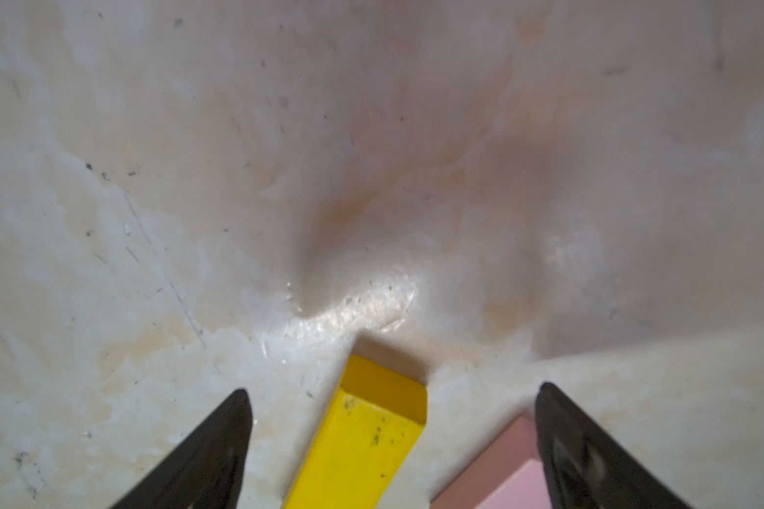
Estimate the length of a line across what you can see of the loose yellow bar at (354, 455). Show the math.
Actual size: about 2.9 cm
Edge pixels: (314, 437), (395, 473)
Apparent size = sqrt((395 - 314)^2 + (473 - 437)^2) = 89 px
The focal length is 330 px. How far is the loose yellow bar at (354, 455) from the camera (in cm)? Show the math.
Depth = focal length * actual size / apparent size = 330 * 2.9 / 89 = 10.8 cm
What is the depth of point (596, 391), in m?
0.11
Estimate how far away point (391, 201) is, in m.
0.10
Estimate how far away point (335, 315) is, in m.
0.11
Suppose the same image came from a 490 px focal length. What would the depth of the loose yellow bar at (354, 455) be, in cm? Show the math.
Depth = focal length * actual size / apparent size = 490 * 2.9 / 89 = 16.0 cm
